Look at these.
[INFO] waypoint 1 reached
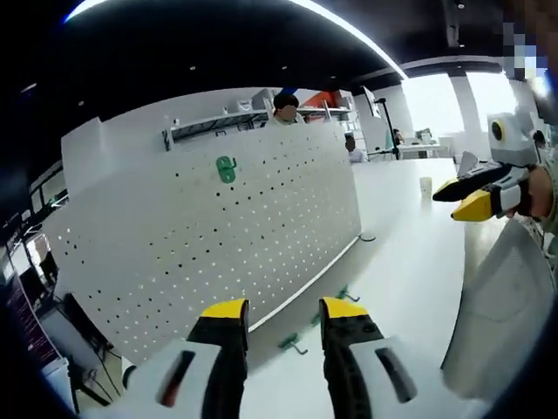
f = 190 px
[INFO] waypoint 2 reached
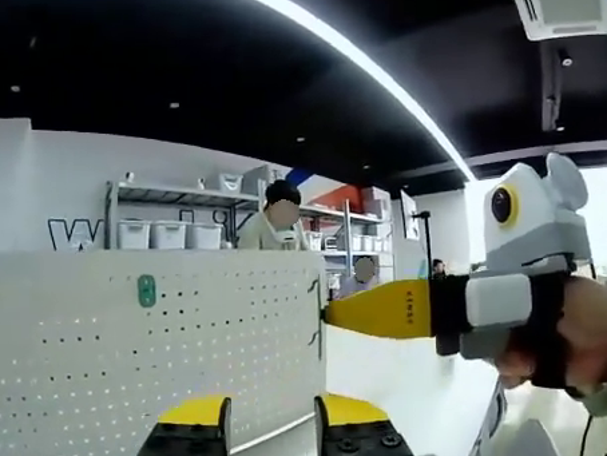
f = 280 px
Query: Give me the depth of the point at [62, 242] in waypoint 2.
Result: It's 192.4 centimetres away.
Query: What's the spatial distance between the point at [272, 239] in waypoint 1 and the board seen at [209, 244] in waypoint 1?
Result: Looks like 12.2 centimetres.
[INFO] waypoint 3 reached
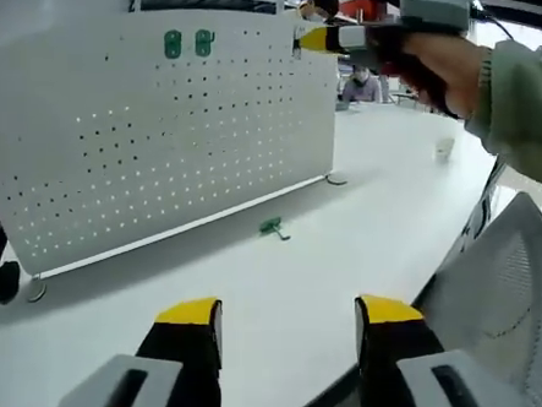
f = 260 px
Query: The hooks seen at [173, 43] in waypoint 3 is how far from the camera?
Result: About 30.7 centimetres from the camera.
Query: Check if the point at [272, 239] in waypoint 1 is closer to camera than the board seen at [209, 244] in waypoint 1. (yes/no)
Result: No
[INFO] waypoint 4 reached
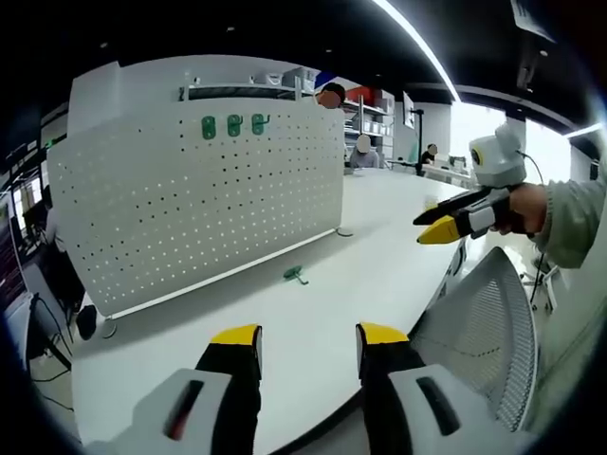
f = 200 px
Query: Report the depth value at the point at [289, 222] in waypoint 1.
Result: Its depth is about 37.0 centimetres.
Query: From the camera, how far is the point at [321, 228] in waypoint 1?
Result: It's roughly 43.4 centimetres from the lens.
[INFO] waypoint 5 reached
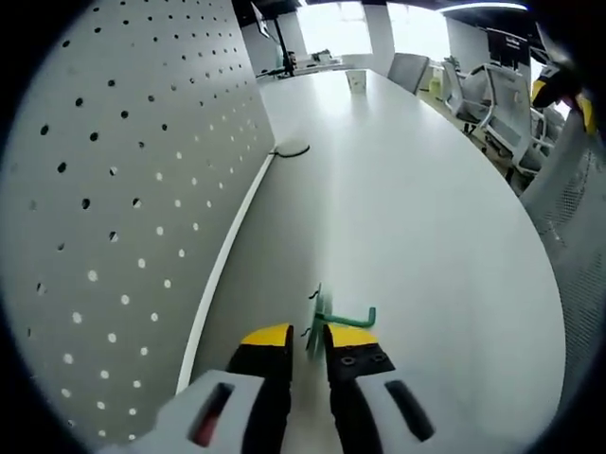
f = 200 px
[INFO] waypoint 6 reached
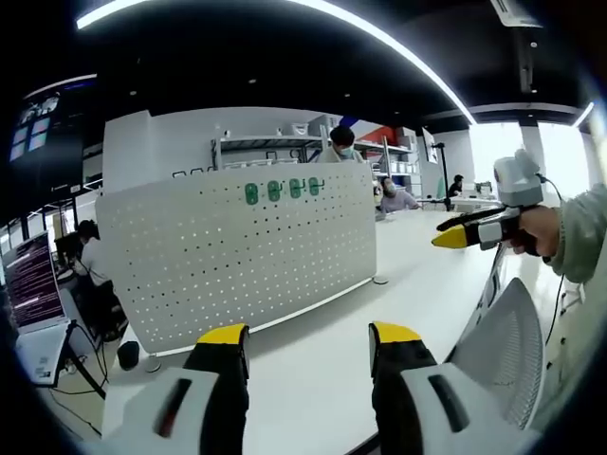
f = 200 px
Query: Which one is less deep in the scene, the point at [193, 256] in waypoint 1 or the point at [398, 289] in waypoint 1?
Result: The point at [193, 256] in waypoint 1 is in front.
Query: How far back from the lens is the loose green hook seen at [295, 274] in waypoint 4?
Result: It's 42.4 centimetres away.
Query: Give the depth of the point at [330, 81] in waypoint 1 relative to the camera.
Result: The camera is 358.1 centimetres from the point at [330, 81] in waypoint 1.
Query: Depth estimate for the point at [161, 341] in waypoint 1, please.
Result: The depth is 21.3 centimetres.
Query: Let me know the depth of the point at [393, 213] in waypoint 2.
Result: Estimated at 571.7 centimetres.
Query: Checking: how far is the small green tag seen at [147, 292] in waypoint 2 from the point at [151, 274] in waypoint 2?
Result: It's about 2.5 centimetres.
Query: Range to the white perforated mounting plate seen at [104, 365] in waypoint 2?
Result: 26.7 centimetres from the camera.
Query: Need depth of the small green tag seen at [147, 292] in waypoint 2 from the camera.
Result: Maybe 33.0 centimetres.
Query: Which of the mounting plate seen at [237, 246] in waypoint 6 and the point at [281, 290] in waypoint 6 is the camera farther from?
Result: The point at [281, 290] in waypoint 6, it's more distant.
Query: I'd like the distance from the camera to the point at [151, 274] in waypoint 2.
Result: 33.9 centimetres from the camera.
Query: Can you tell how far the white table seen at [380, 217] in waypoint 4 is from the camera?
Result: Close to 72.6 centimetres.
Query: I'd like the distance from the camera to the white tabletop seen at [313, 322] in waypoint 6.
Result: It's roughly 44.9 centimetres from the lens.
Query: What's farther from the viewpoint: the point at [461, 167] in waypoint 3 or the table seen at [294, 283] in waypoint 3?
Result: Looks like the point at [461, 167] in waypoint 3.
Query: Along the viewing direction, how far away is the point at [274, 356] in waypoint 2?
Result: Close to 47.3 centimetres.
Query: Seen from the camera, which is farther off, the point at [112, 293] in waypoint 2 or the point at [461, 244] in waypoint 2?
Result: The point at [461, 244] in waypoint 2 sits farther back.
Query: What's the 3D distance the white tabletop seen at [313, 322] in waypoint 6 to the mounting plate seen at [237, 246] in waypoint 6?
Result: ~25.2 centimetres
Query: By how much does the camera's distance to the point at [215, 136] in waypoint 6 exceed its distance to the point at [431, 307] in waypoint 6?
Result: The point at [215, 136] in waypoint 6 is farther by 206.1 centimetres.
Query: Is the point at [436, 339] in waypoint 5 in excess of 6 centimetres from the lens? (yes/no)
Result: Yes
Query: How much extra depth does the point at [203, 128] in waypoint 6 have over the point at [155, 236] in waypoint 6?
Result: Just about 205.1 centimetres.
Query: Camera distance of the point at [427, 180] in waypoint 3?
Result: I'd estimate 60.1 centimetres.
